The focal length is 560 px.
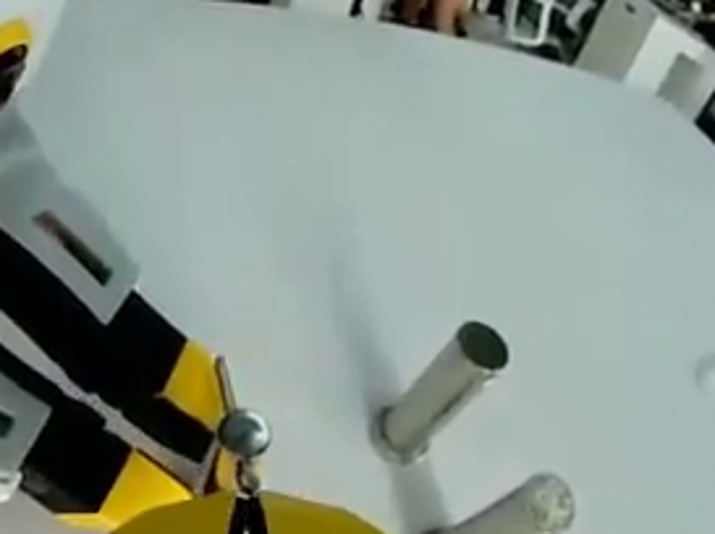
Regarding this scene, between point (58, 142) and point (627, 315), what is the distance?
363 mm

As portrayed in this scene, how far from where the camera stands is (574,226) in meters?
0.393

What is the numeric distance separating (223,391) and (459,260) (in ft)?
0.616

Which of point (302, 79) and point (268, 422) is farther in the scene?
point (302, 79)

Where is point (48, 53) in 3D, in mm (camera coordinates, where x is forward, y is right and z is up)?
(318, -205, 149)

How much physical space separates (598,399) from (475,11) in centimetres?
210.9

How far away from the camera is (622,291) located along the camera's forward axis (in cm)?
35.8

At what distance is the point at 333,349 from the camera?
0.235 m

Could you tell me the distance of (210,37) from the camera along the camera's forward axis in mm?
401

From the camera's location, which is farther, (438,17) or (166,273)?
(438,17)

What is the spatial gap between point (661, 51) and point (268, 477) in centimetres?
351.5

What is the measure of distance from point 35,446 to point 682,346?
0.388 metres

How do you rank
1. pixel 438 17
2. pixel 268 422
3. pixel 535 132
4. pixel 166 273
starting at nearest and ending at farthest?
1. pixel 268 422
2. pixel 166 273
3. pixel 535 132
4. pixel 438 17

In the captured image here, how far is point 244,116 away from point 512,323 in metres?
0.202

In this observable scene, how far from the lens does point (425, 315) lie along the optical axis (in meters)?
0.270

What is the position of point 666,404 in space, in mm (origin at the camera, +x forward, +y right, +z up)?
(296, 194, -82)

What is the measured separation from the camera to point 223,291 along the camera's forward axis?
234 mm

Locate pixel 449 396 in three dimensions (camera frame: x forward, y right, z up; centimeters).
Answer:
(18.2, 3.2, -4.3)

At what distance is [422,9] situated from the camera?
2.061 meters

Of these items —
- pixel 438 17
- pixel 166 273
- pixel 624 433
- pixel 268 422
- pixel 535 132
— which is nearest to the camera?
pixel 268 422

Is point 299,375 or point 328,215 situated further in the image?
point 328,215

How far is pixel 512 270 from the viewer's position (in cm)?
32.2

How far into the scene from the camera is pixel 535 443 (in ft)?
0.787
